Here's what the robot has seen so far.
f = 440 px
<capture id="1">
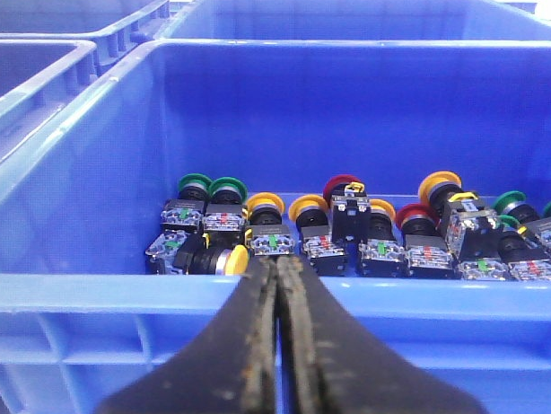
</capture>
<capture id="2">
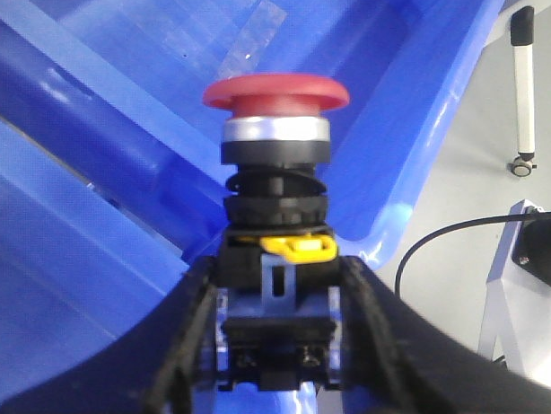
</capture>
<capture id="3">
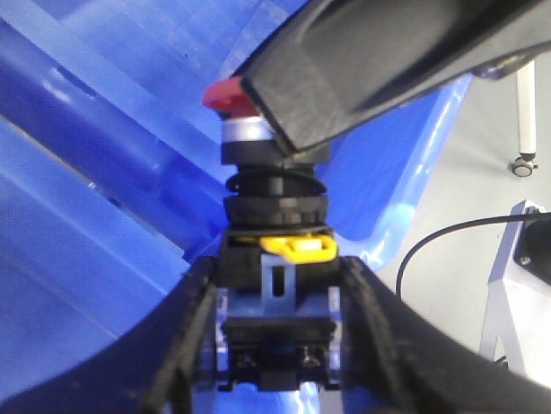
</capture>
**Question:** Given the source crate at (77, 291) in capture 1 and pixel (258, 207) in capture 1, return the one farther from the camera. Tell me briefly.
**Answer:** Pixel (258, 207) in capture 1, it's more distant.

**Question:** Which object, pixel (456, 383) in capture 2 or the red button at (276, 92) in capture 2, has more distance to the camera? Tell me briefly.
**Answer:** The red button at (276, 92) in capture 2, it's more distant.

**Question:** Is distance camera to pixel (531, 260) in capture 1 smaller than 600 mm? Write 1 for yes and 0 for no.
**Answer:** 1

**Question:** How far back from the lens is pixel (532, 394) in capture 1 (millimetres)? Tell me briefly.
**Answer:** Looks like 176 mm.

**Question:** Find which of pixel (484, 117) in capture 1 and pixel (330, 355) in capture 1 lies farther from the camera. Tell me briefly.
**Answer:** It would be pixel (484, 117) in capture 1.

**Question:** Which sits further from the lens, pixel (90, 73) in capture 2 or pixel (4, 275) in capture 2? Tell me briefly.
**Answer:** Pixel (4, 275) in capture 2 is the farther one.

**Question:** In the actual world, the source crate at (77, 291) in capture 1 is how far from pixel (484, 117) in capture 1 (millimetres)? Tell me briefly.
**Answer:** Approximately 399 mm.

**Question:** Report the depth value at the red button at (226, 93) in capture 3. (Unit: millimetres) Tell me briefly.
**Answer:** 109 mm.

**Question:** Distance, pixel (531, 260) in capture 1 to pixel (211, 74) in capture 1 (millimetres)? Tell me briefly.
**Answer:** About 309 mm apart.

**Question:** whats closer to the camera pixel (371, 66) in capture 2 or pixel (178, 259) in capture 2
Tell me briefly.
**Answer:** Pixel (178, 259) in capture 2.

